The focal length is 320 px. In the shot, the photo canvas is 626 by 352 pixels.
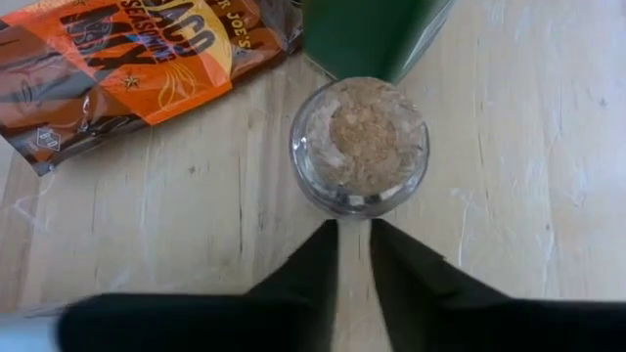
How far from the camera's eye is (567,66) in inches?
5.80

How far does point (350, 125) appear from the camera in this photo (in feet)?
0.268

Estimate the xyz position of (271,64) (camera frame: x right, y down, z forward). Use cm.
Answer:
(-2.0, -5.2, 14.3)

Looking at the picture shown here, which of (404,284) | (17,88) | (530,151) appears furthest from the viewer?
(530,151)

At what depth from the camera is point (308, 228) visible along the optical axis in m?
0.133

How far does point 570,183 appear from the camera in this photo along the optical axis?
0.138 metres

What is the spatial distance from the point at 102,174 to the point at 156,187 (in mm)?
25

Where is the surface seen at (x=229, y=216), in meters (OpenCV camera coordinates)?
(-0.037, 0.016, 0.134)

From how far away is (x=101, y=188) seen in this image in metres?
0.135

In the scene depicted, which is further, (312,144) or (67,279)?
(67,279)

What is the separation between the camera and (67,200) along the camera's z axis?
134mm

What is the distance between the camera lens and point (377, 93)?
0.083 m

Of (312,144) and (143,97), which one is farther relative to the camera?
(143,97)

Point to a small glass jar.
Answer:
(359, 145)

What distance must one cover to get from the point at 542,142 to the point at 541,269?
0.183ft

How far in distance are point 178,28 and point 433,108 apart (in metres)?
0.118

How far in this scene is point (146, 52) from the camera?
0.129 meters

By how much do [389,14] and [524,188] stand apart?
0.336ft
